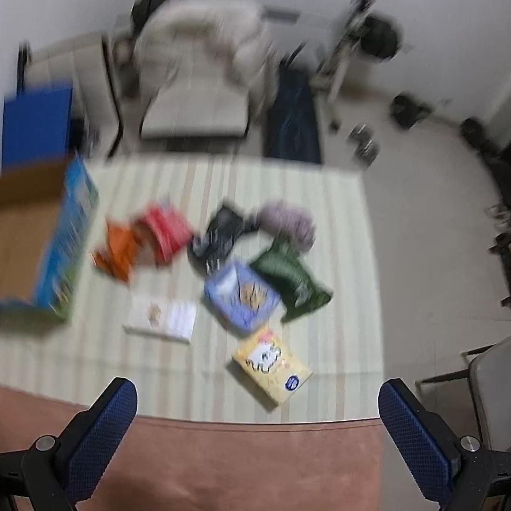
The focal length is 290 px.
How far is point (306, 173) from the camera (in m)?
0.60
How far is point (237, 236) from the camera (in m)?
0.51
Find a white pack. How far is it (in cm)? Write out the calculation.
Location: (163, 314)
Edges: (156, 336), (164, 298)
Size in pixels = sqrt((164 - 156)^2 + (336 - 298)^2) = 39 px
Actual size ≈ 6.8 cm
Distance from the camera = focal length * actual size / size in pixels = 290 * 6.8 / 39 = 50.6 cm
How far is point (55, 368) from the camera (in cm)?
43.4
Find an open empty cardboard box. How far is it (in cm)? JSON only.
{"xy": [9, 241], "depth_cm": 47.3}
